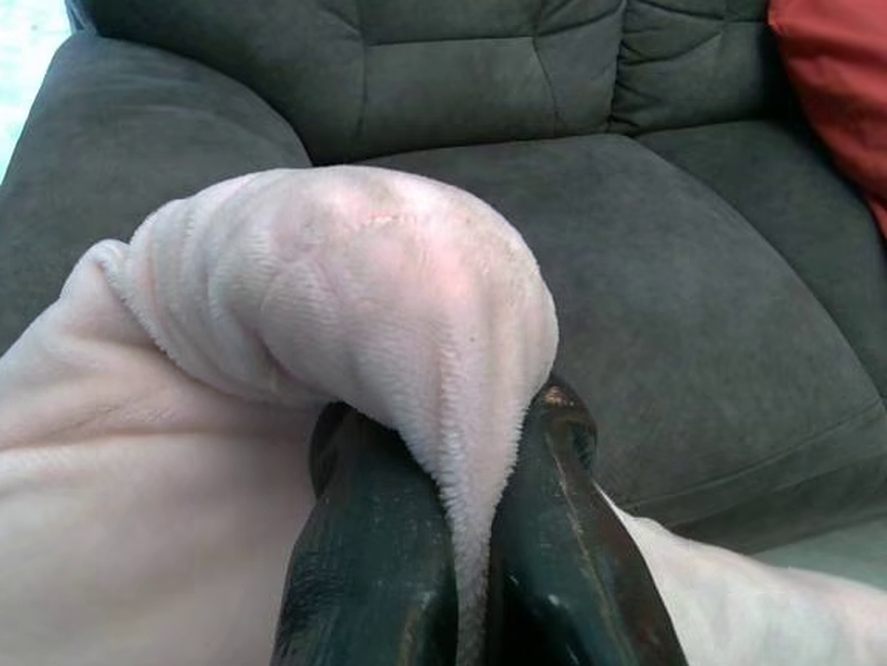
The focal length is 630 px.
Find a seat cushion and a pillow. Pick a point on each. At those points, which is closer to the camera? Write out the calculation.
Seat cushion: at (737, 408), depth ~ 53.7 cm
Pillow: at (830, 39), depth ~ 78.4 cm
Compare the depths: 53.7 < 78.4
Closer to the camera: seat cushion
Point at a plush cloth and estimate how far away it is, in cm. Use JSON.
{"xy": [99, 532], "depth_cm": 11.2}
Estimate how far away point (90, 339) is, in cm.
11.7
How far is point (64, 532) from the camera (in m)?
0.112
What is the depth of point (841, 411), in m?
0.569
